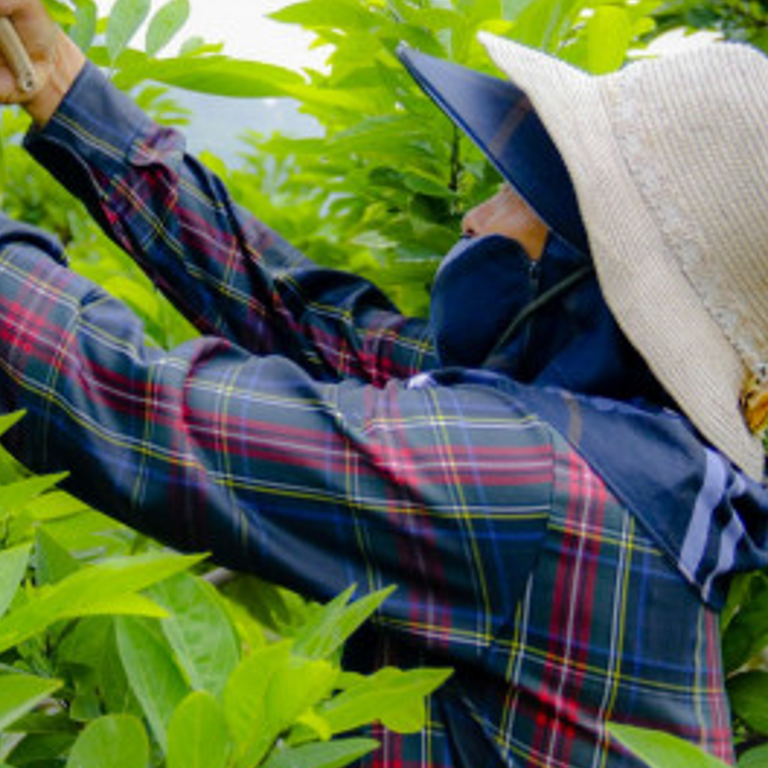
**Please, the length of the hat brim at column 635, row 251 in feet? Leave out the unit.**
1.1

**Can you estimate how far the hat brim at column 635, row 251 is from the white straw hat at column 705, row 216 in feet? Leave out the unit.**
0.2

